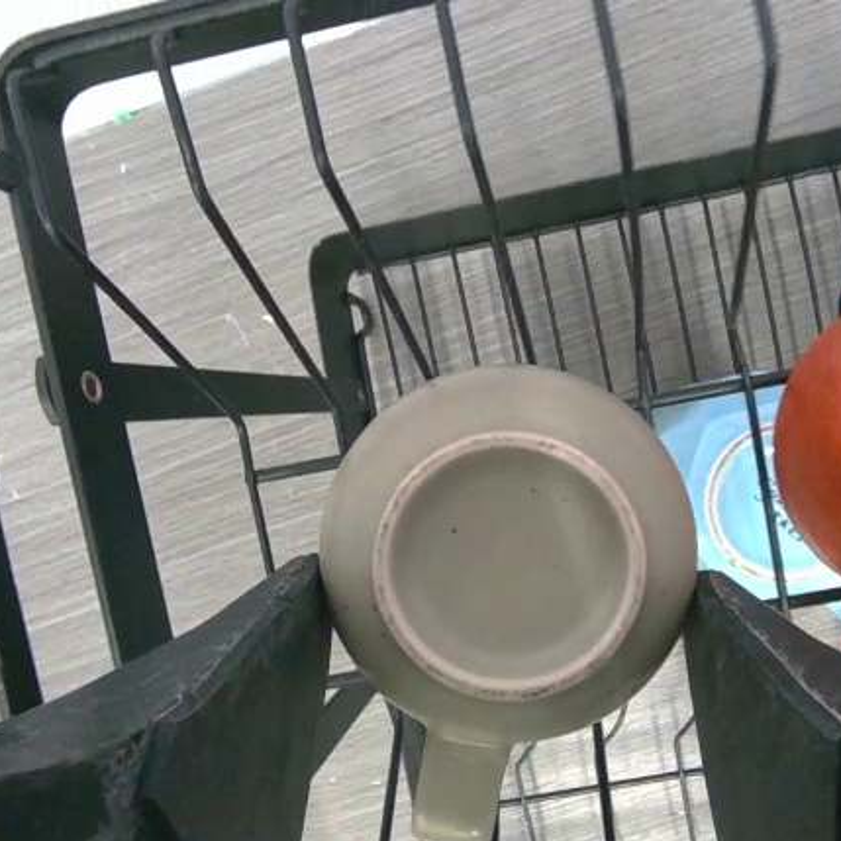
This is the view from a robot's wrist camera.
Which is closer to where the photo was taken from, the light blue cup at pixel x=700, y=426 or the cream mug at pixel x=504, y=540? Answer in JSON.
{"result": "cream mug"}

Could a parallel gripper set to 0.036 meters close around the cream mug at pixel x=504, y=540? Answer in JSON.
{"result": false}

